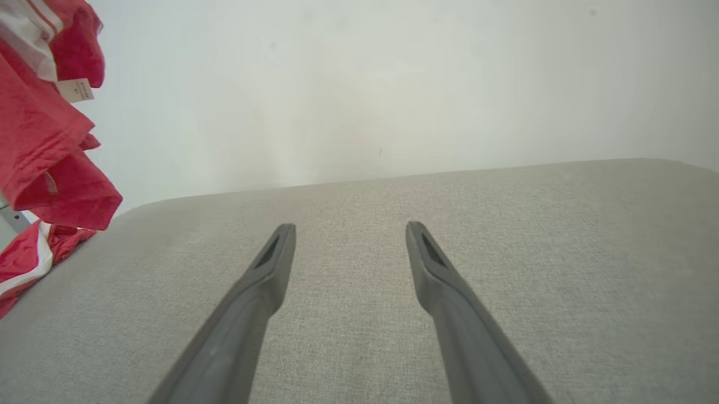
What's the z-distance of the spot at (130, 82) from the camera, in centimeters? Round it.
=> Roughly 65 cm.
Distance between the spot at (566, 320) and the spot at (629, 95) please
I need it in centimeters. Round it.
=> The distance is about 52 cm.
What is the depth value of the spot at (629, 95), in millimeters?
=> Close to 465 mm.
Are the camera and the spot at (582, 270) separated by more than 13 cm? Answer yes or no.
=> Yes.
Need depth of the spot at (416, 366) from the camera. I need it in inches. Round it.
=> That's 7 in.
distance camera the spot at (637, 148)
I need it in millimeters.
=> Around 502 mm.
